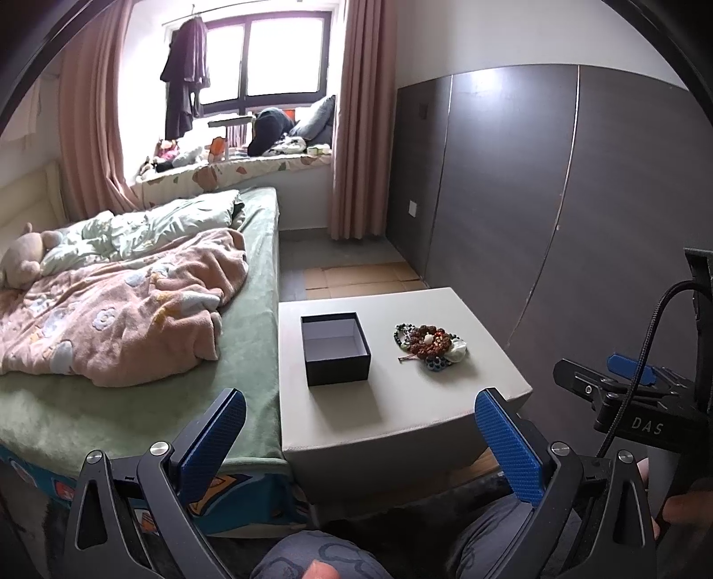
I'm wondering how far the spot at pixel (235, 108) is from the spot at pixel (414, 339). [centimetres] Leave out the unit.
276.7
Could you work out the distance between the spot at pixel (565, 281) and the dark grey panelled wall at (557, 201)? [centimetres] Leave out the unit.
24.4
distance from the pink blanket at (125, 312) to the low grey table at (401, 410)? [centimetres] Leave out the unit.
56.5
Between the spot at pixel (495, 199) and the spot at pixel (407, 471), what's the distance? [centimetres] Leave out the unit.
95.8
